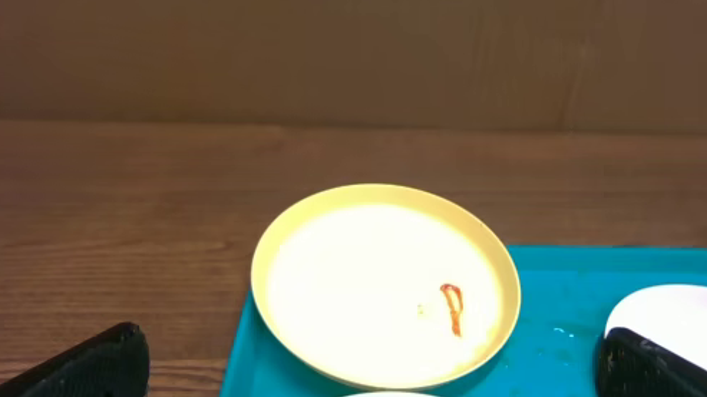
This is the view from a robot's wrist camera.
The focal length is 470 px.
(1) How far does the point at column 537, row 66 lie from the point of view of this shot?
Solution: 582 millimeters or so.
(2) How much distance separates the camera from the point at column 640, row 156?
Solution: I'd estimate 572 millimeters.
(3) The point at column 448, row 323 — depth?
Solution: Around 316 millimeters.
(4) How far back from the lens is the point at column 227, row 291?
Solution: Its depth is about 349 millimeters.
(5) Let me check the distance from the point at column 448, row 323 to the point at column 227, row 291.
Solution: Close to 161 millimeters.
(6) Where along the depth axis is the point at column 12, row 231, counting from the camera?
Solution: It's roughly 402 millimeters from the lens.
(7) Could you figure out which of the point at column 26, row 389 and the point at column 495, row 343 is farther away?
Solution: The point at column 495, row 343 is more distant.
